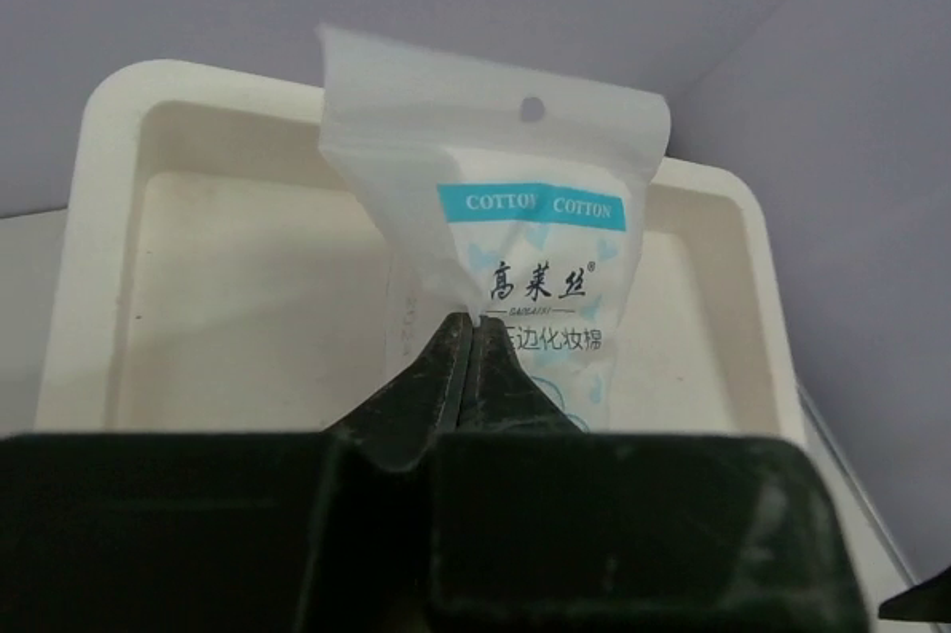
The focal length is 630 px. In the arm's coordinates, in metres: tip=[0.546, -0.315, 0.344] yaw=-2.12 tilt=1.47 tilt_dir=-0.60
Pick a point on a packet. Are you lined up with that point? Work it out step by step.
Packet: pixel (501, 177)
Where the gripper would land if it went straight down: (476, 329)
Offset right in the image ≈ -0.004 m
Offset up in the image ≈ 0.031 m
Image right, in the arm's axes = (cos(yaw), sin(yaw)) = (cos(-2.12), sin(-2.12)) = (-0.522, -0.853)
Image up, in the arm's axes = (-sin(yaw), cos(yaw)) = (0.853, -0.522)
Move = offset right × image right + offset up × image up = -0.004 × (-0.522, -0.853) + 0.031 × (0.853, -0.522) = (0.029, -0.013) m
New position = tip + move = (0.546, -0.315) + (0.029, -0.013) = (0.575, -0.328) m
Length of the move = √(0.029² + (-0.013)²) = 0.032 m
Lined up (within 0.02 m)? 0.032 ≥ 0.02, so no
